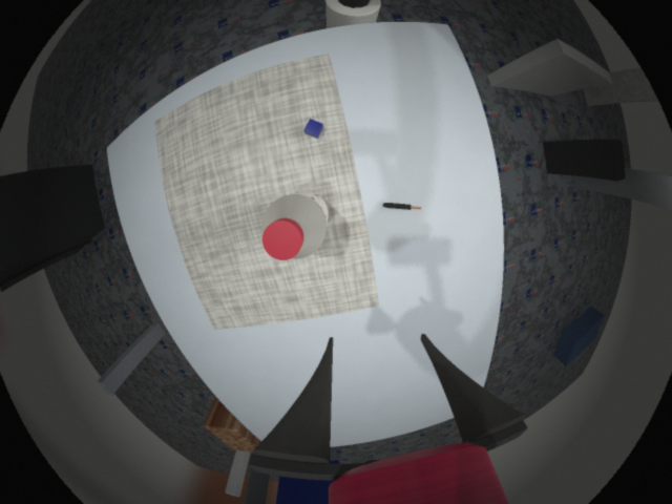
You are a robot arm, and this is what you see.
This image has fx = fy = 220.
The z-distance from the camera to the bottle seen at column 288, row 233 is 15.6 centimeters.
Between point column 513, row 171 and the bottle seen at column 288, row 233, the distance is 154.6 centimeters.
The distance separating point column 286, row 66 and the plug seen at column 399, row 206 is roughly 27.6 centimeters.
The actual distance between the cube seen at column 313, row 128 and point column 244, row 83 is close to 14.6 centimeters.
The plug seen at column 399, row 206 appears at a camera distance of 30.5 centimeters.
The camera sees point column 244, row 83 at a depth of 25.0 centimeters.
Of point column 504, row 207 and the cube seen at column 313, row 128, the one nearer the lens is the cube seen at column 313, row 128.
